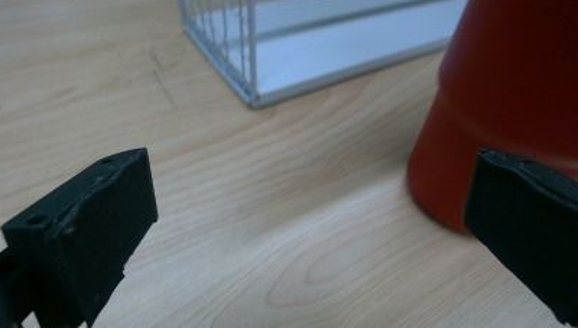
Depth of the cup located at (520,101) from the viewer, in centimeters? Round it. 12 cm
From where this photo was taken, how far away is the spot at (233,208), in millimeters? 182 mm
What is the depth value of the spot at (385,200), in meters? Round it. 0.19 m
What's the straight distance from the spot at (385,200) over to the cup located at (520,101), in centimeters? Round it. 9 cm
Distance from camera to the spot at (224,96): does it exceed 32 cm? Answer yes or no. No
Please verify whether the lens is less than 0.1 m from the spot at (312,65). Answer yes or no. No
